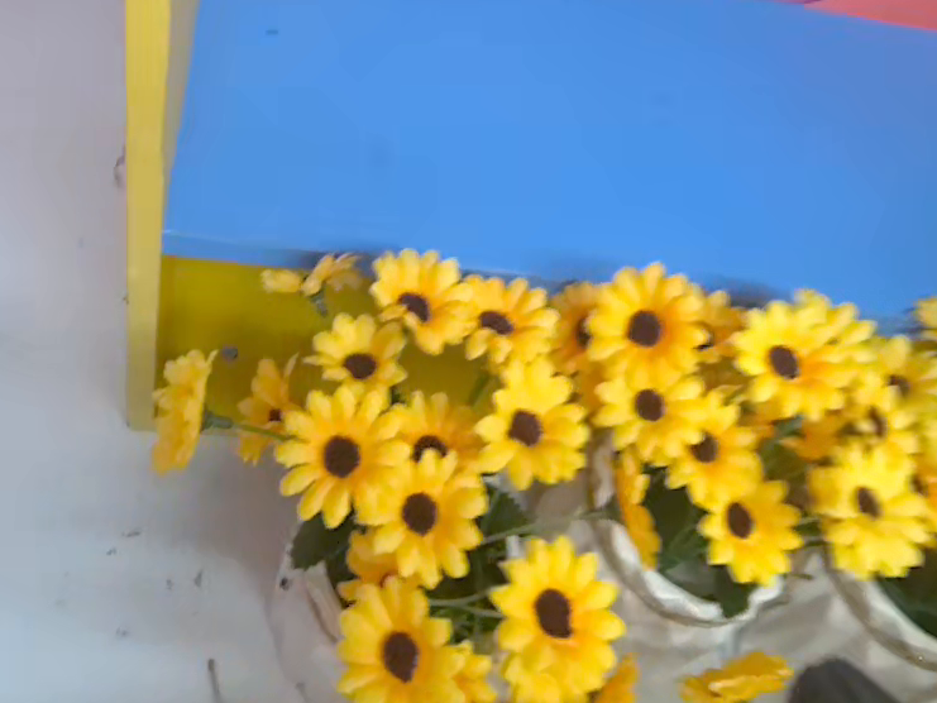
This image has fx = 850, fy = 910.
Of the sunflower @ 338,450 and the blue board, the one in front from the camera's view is the sunflower.
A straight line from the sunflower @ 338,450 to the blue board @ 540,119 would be 7 inches long.
